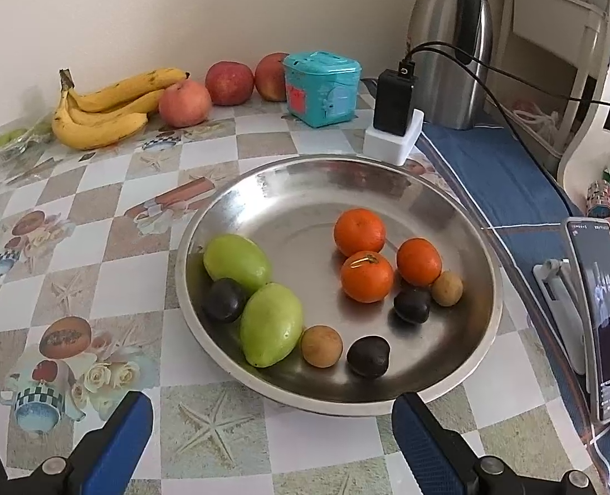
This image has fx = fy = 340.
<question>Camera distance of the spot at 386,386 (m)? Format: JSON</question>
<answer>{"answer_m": 0.194}</answer>
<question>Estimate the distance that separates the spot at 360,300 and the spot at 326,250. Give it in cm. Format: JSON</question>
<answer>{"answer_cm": 6.1}</answer>
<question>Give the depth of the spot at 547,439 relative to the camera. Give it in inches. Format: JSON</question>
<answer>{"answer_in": 6.5}</answer>
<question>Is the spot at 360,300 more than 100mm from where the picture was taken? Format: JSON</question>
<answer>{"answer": true}</answer>
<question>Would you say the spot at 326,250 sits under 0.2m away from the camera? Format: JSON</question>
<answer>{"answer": false}</answer>
